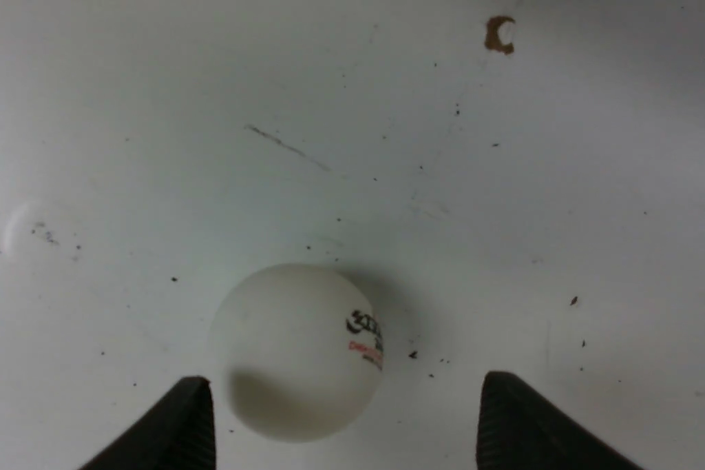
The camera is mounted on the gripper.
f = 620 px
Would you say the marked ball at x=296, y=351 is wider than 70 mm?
no
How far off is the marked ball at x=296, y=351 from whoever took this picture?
~12.7 cm
